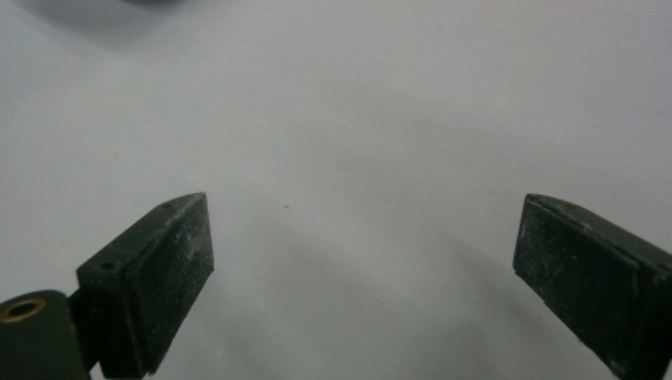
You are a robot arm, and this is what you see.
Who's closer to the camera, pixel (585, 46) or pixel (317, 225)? pixel (317, 225)
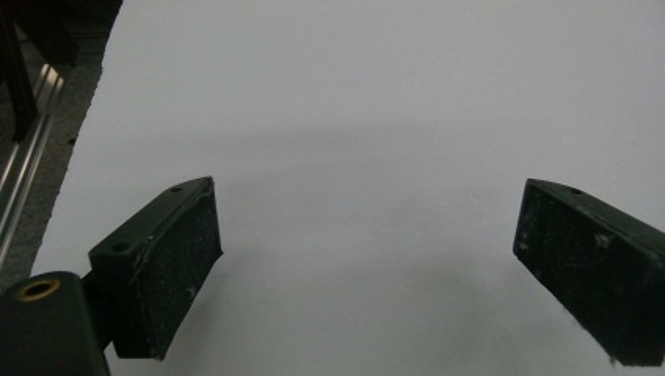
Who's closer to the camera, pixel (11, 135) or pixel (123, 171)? pixel (123, 171)
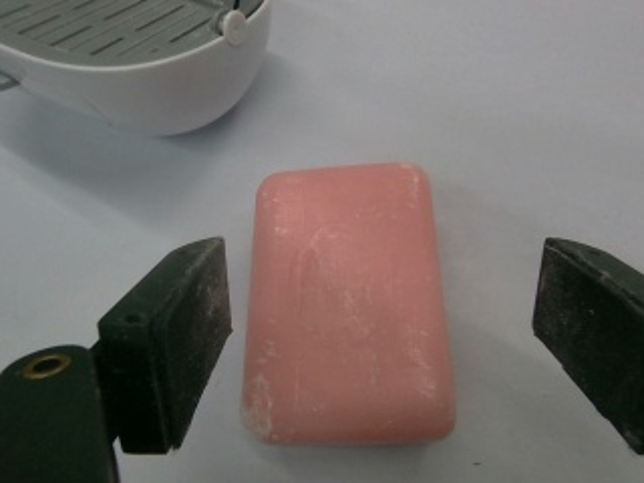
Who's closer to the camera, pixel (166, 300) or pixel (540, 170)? pixel (166, 300)
